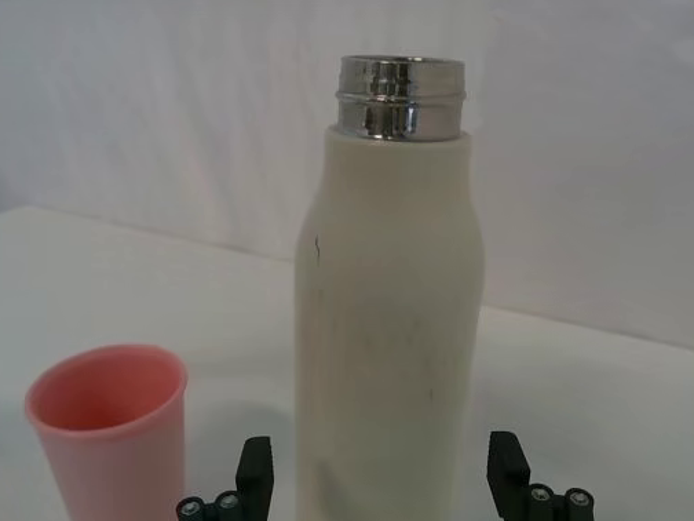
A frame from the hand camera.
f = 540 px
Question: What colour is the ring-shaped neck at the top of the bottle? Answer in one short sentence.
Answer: The neck at the top of the bottle is shiny silver.

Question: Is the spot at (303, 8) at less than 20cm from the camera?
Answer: No.

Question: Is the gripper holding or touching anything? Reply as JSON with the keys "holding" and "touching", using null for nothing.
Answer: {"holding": null, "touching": null}

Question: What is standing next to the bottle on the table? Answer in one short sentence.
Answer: A cup is standing next to the bottle, on its left.

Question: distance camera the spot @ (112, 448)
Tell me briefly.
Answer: About 22.0cm.

